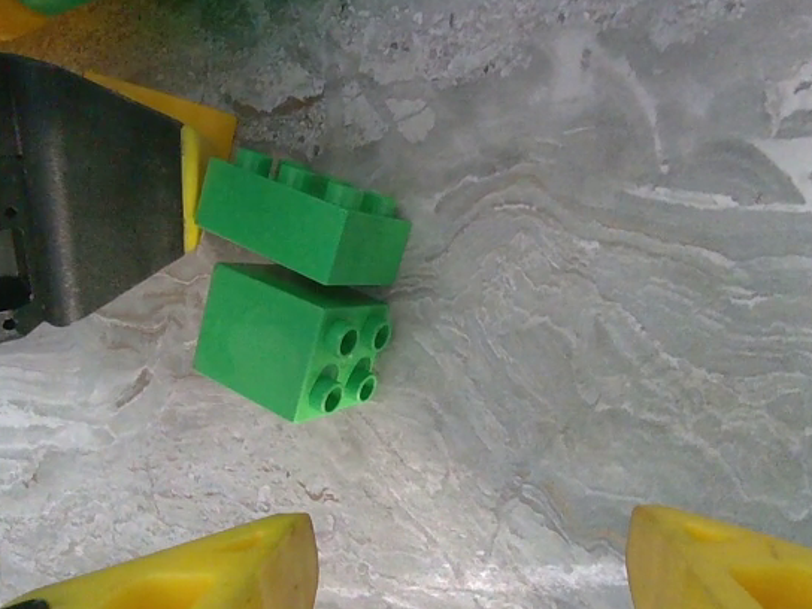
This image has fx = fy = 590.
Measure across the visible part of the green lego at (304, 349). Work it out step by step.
Physical size ≈ 4.9 cm
Opposite edges: (205, 318), (374, 372)
Size in the image = √((374 - 205)² + (372 - 318)²) = 177 px
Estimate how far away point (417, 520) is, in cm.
17.2
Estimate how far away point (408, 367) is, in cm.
17.1
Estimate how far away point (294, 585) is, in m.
0.08
